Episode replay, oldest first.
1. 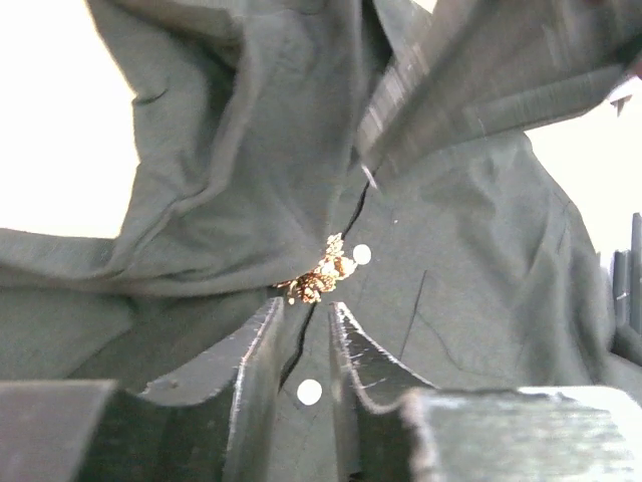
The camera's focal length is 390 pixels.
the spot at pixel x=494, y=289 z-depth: 28.5cm
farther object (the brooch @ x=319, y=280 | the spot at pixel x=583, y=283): The spot at pixel x=583, y=283
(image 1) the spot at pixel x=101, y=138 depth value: 16.5cm
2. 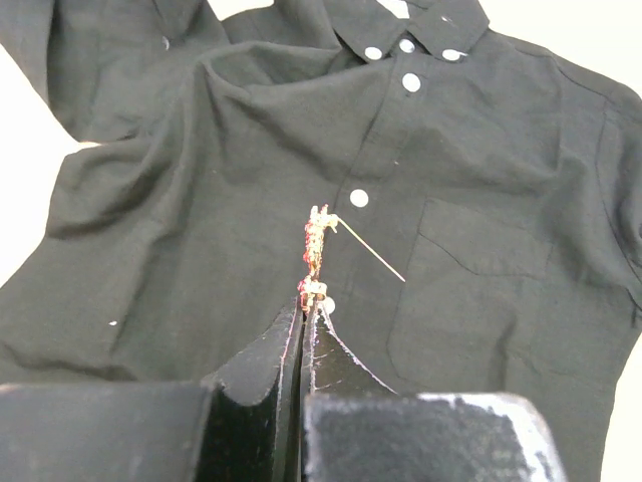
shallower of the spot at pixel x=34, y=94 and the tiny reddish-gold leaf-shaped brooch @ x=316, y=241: The tiny reddish-gold leaf-shaped brooch @ x=316, y=241
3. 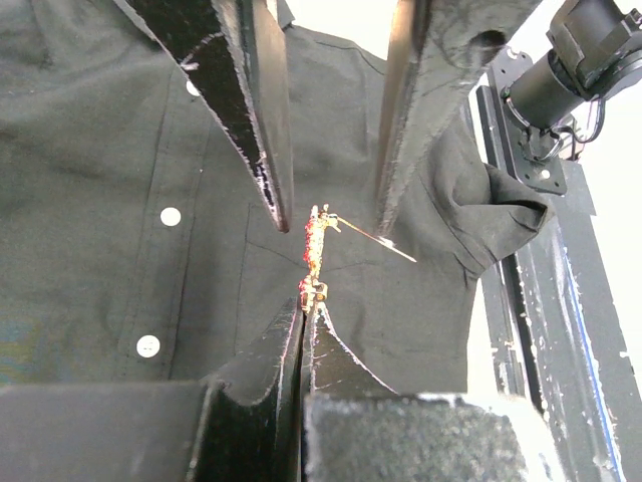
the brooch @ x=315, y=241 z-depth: 13.5cm
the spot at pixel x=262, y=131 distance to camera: 10.7cm
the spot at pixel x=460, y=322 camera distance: 30.0cm
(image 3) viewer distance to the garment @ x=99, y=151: 23.2cm
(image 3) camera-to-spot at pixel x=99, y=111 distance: 23.1cm
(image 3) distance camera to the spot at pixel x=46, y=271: 21.2cm
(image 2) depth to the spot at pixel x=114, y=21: 28.9cm
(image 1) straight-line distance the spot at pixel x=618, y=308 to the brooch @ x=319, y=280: 36.7cm
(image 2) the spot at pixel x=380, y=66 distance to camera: 29.9cm
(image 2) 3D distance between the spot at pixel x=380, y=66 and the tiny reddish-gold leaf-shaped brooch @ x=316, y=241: 21.8cm
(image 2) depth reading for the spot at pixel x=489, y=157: 30.5cm
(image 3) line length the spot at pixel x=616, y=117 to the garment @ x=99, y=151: 60.8cm
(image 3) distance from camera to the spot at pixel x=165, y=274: 23.6cm
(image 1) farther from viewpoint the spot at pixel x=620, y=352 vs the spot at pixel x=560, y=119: The spot at pixel x=620, y=352
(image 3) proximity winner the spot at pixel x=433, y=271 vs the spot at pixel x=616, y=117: The spot at pixel x=433, y=271
